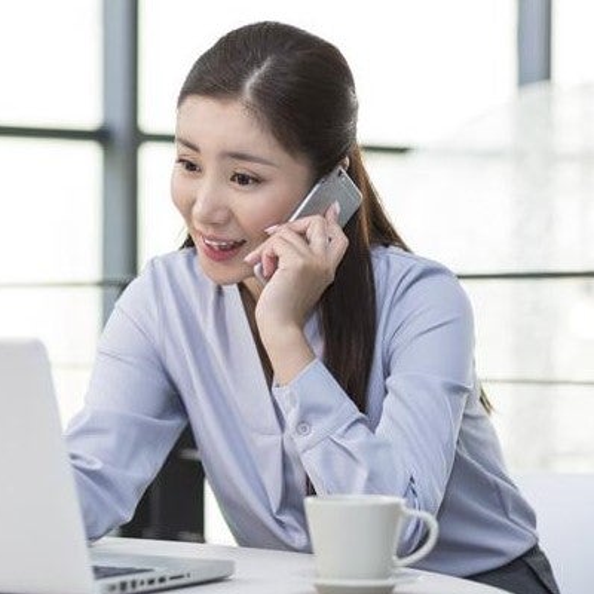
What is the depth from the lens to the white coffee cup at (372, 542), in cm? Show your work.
Edge pixels: (308, 533), (439, 533)
Real span across the view ≈ 10.7 cm
Span in the image = 439 − 308 = 131 px
Focal length ≈ 2960 px
Depth = focal length × real span ÷ span in the image = 2960 × 10.7 ÷ 131 = 241.8 cm
